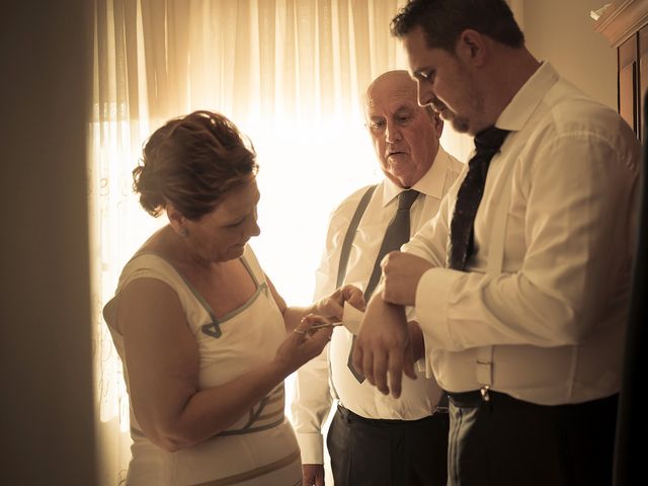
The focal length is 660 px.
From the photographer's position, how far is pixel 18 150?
7.69 feet

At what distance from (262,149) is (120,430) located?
4.88ft

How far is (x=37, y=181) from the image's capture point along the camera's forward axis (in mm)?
2611

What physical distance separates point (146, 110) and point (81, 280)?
0.87 metres

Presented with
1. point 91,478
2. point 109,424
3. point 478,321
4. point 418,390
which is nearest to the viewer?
point 478,321

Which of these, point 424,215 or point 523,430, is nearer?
point 523,430

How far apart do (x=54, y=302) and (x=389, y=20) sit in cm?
197

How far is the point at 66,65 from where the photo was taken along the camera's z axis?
2545mm

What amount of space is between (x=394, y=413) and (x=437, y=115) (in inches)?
38.0

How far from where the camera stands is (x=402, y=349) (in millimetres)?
1231

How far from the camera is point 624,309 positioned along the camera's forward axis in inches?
43.5

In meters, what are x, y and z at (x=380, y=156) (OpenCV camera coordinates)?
(0.18, -0.28, 2.17)

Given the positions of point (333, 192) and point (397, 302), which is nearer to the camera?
point (397, 302)

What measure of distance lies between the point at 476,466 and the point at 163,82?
8.34 feet

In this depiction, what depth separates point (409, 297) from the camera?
1.18m

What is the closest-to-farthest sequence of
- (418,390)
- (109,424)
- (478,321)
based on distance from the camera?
(478,321) → (418,390) → (109,424)

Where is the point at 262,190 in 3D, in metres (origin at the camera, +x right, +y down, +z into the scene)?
(-0.30, -0.25, 3.21)

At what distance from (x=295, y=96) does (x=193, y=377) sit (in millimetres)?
2063

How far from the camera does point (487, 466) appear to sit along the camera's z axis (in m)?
1.16

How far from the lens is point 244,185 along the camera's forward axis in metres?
1.51

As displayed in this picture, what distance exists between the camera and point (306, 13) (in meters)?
3.20

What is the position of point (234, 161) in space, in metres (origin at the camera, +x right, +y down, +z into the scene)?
(-0.20, -0.18, 1.46)
